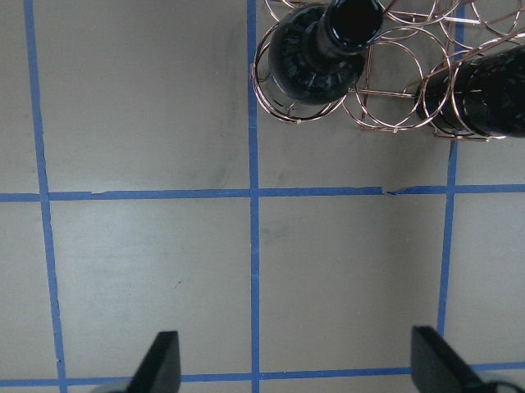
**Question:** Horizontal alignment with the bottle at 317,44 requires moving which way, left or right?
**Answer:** right

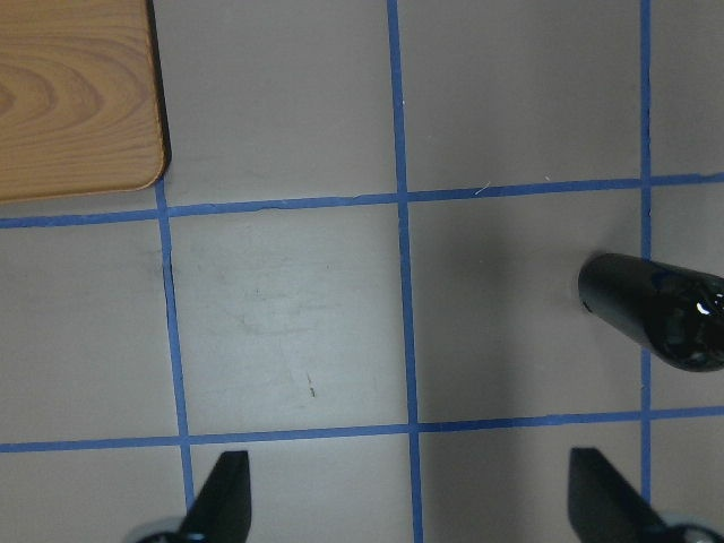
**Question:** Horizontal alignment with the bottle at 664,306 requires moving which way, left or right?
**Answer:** right

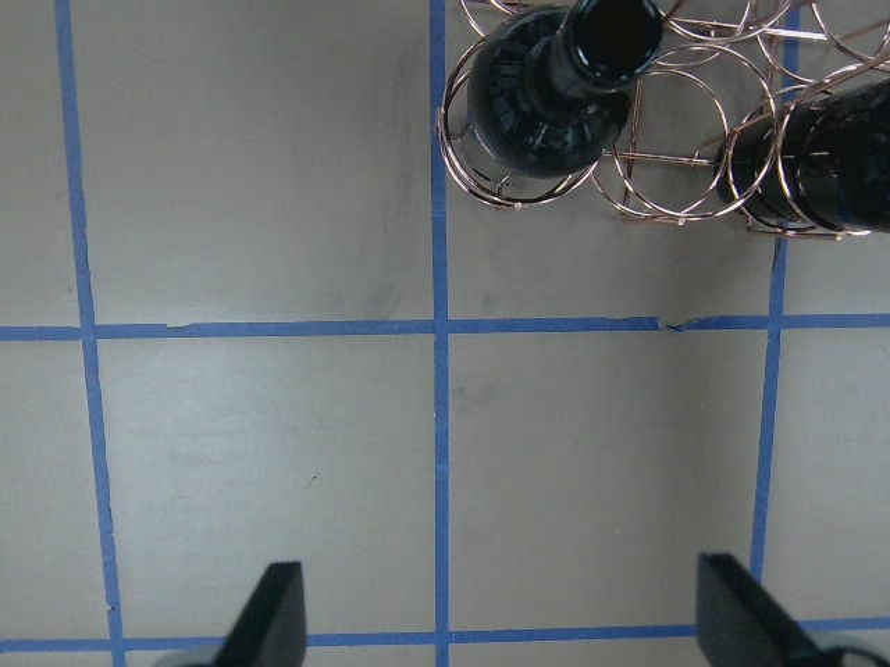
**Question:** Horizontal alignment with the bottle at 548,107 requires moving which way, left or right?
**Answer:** right

